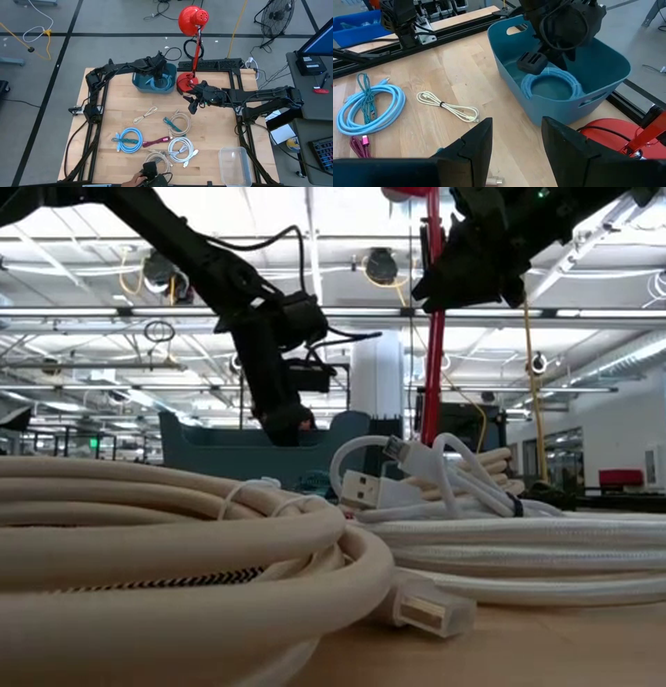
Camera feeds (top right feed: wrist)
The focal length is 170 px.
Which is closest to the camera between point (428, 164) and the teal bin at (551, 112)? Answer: Point (428, 164)
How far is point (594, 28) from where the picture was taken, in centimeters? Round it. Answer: 25 cm
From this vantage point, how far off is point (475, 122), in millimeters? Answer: 362 mm
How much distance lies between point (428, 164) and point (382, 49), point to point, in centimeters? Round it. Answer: 65 cm
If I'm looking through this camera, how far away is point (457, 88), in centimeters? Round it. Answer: 43 cm
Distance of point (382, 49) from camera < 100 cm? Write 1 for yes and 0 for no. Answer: 1
